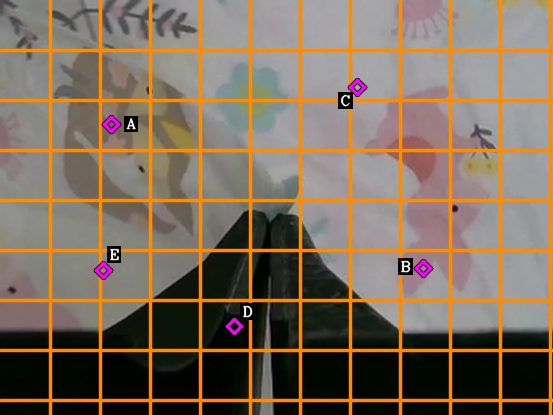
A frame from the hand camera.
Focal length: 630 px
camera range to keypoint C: 23.2 centimetres
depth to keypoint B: 24.4 centimetres
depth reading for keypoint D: 8.5 centimetres
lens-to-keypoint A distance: 23.8 centimetres
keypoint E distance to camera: 25.0 centimetres
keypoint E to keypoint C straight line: 12.2 centimetres
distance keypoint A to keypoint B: 13.2 centimetres
